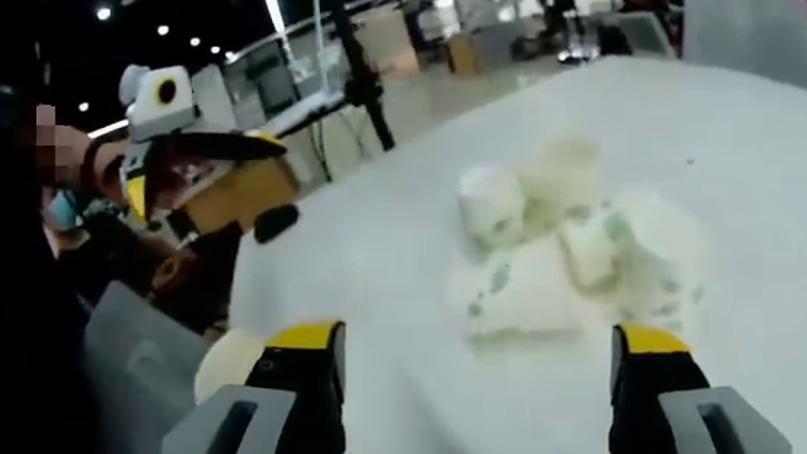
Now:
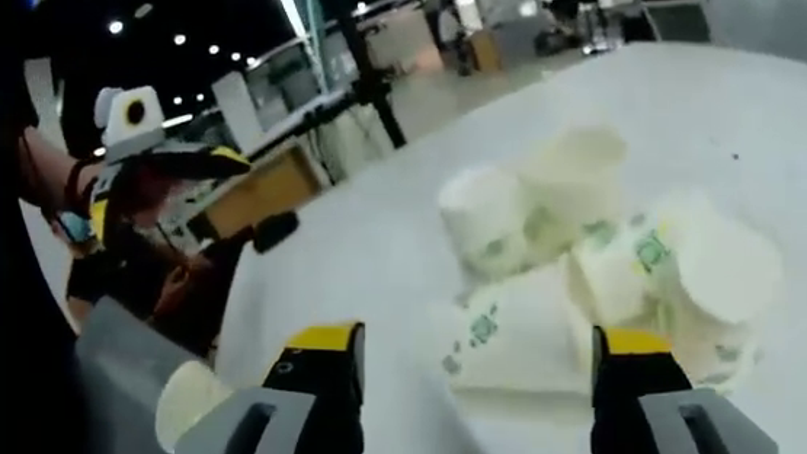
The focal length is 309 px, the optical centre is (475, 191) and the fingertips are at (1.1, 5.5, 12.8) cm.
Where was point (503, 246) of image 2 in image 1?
[506, 225]
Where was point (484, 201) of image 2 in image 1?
[493, 191]
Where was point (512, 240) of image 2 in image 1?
[512, 221]
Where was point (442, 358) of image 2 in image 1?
[467, 307]
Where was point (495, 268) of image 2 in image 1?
[499, 241]
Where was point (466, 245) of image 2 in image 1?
[477, 224]
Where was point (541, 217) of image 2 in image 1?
[533, 205]
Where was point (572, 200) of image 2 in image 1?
[557, 191]
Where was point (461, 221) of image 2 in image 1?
[474, 206]
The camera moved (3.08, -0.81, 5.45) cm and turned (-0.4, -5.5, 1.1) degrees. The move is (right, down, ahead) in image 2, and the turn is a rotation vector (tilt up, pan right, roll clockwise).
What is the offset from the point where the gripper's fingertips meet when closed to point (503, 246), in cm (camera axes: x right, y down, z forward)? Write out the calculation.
In image 1: (506, 225)
Lens distortion: small
With the camera's turn undone = (506, 225) rotated by (0.4, 5.5, -1.1) degrees = (537, 222)
Disparity in x = 537 - 503 = 34 px
Pixels from centre = 537 - 475 = 62 px
Depth = (focal length * move right - pixels from centre * move ahead) / disparity = (309 * 3.08 - 62 * 5.45) / 34 = (951.72 - 337.9) / 34 = 613.82 / 34 = 18.1 cm
Right of the camera = (x - centre x) * depth / focal length = (503 - 475) * 18.1 / 309 = 1.6 cm
Down from the camera = (y - centre y) * depth / focal length = (246 - 191) * 18.1 / 309 = 3.2 cm
From the fingertips = (right, down, depth) - fingertips = (1.6, 3.2, 18.1) - (1.1, 5.5, 12.8) = (0.5, -2.3, 5.3) cm
Between the fingers? no
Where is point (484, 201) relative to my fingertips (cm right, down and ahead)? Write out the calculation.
In image 1: (493, 191)
Lens distortion: small
With the camera's turn undone = (493, 191) rotated by (0.4, 5.5, -1.1) degrees = (523, 188)
Disparity in x = 523 - 484 = 39 px
Pixels from centre = 523 - 475 = 48 px
Depth = (focal length * move right - pixels from centre * move ahead) / disparity = (309 * 3.08 - 48 * 5.45) / 39 = (951.72 - 261.6) / 39 = 690.12 / 39 = 17.7 cm
Right of the camera = (x - centre x) * depth / focal length = (484 - 475) * 17.7 / 309 = 0.5 cm
Down from the camera = (y - centre y) * depth / focal length = (201 - 191) * 17.7 / 309 = 0.6 cm
From the fingertips = (right, down, depth) - fingertips = (0.5, 0.6, 17.7) - (1.1, 5.5, 12.8) = (-0.6, -4.9, 4.9) cm
Between the fingers? no
